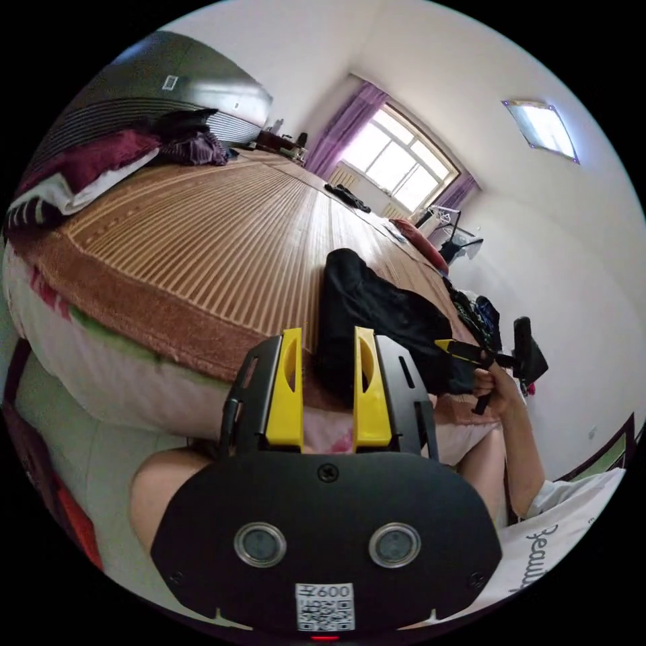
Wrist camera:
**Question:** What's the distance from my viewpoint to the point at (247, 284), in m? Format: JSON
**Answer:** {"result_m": 0.395}

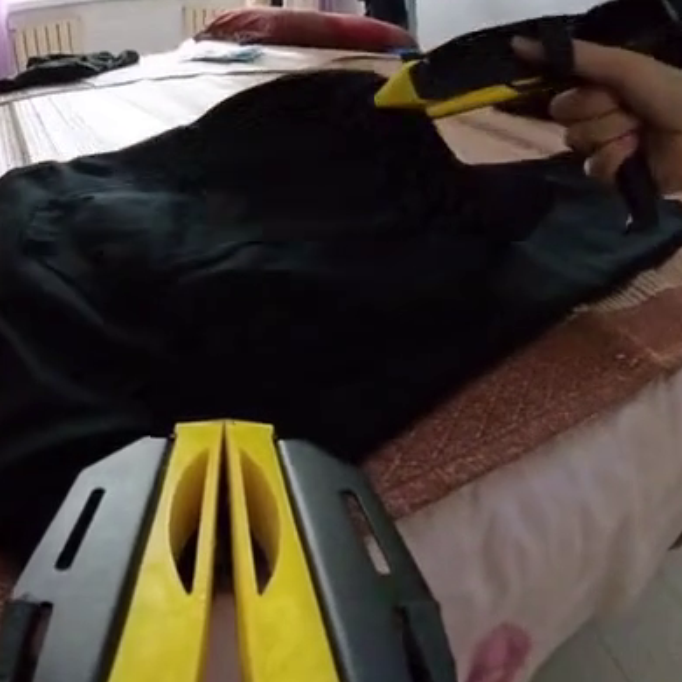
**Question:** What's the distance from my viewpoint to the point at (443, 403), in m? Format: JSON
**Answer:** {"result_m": 0.382}

